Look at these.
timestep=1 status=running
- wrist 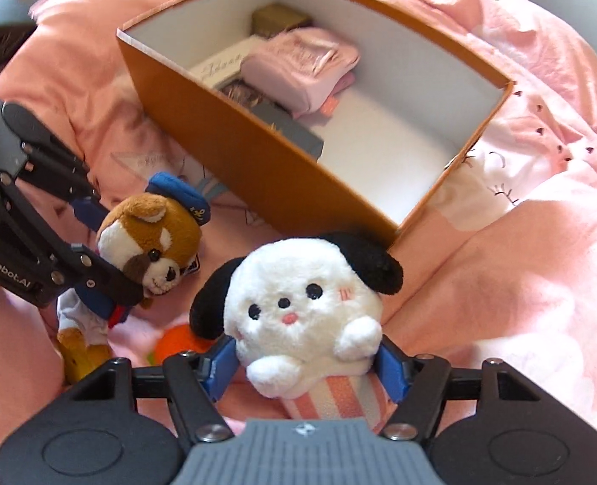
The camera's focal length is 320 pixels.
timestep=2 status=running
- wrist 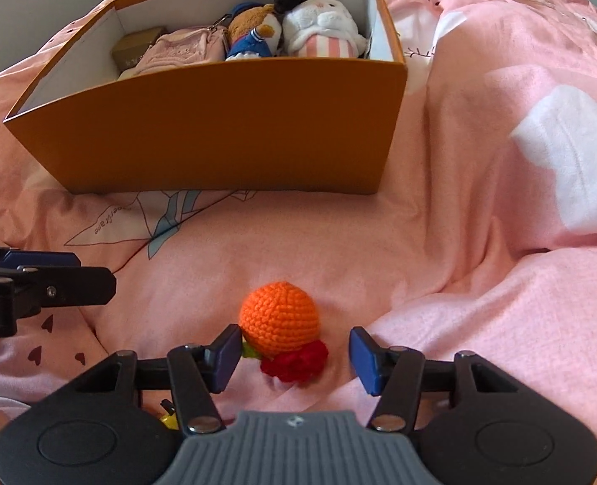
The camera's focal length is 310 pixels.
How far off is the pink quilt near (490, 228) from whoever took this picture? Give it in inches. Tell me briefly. About 7.2 in from the camera.
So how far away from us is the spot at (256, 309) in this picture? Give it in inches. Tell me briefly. Around 5.3 in.
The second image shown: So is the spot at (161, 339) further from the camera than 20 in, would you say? Nope.
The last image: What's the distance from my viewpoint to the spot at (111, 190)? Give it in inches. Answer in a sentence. I'd estimate 9.7 in.
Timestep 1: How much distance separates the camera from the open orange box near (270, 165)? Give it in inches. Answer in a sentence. The depth is 7.3 in.
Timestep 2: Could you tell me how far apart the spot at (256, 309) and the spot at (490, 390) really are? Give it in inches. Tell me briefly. Around 3.9 in.
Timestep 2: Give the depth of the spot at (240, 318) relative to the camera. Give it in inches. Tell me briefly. Looks like 5.4 in.
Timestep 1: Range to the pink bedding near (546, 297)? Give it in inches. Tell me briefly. Depth: 6.5 in.
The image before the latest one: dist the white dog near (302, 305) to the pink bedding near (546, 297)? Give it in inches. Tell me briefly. Straight line: 6.9 in.
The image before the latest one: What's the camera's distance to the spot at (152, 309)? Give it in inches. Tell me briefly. Depth: 8.7 in.
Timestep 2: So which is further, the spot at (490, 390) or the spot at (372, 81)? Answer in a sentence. The spot at (372, 81) is further.
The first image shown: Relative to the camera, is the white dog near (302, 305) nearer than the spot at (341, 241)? Yep.
